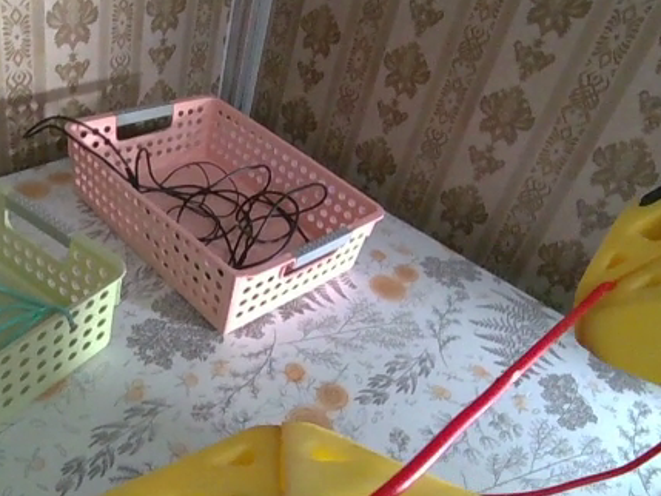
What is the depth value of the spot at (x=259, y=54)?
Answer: About 0.90 m
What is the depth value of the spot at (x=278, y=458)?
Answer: About 0.08 m
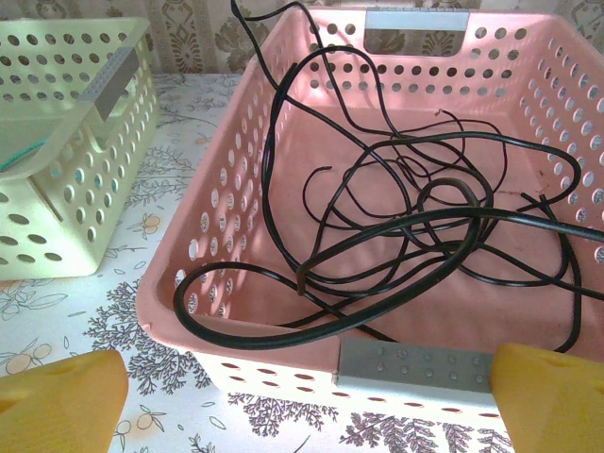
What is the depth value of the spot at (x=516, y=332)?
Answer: About 0.19 m
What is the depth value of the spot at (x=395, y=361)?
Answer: About 0.10 m
